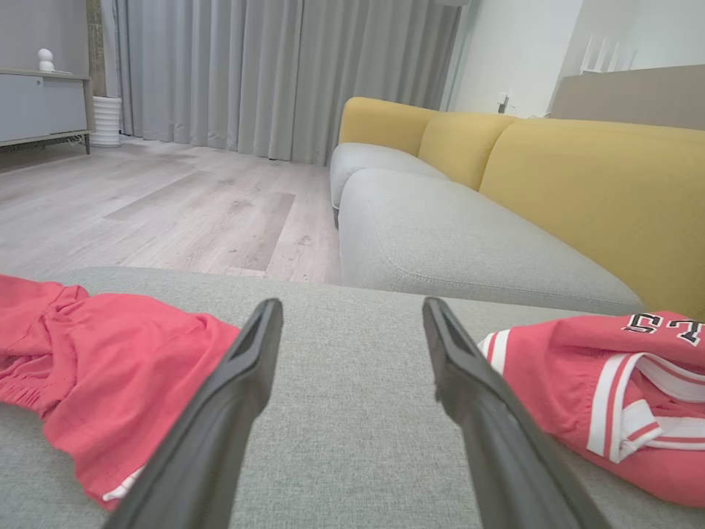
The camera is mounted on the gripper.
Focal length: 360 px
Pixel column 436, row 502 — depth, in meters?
0.195 meters

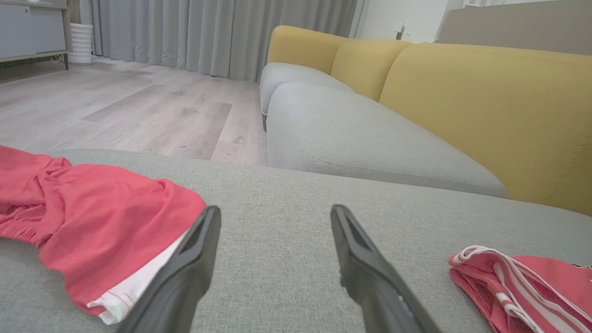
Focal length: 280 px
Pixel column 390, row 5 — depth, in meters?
2.546 meters

